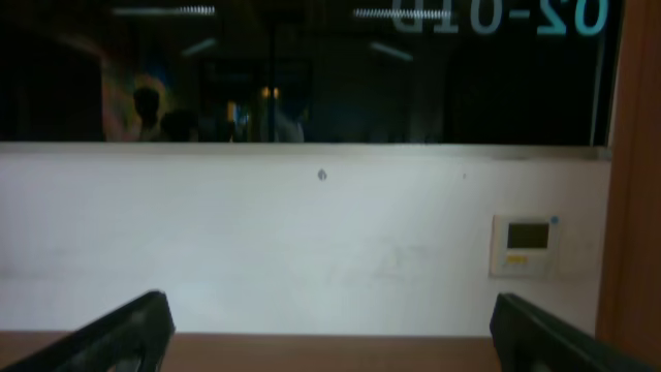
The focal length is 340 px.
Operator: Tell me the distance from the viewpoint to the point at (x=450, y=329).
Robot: ~68.8 cm
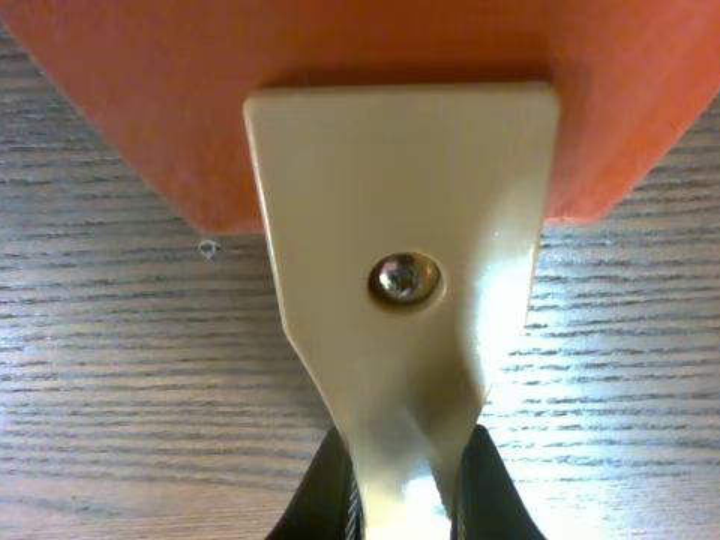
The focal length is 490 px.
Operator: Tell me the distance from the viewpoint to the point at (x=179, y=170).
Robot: ~6.9 cm
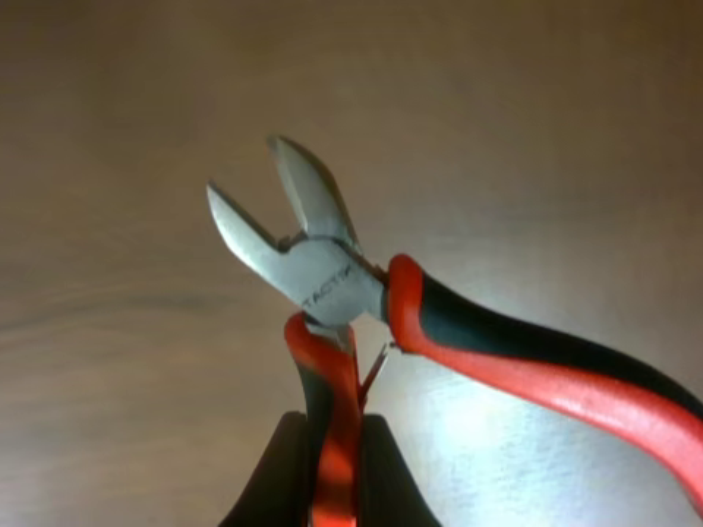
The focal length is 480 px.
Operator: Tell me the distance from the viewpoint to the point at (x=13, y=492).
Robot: ~24.6 cm
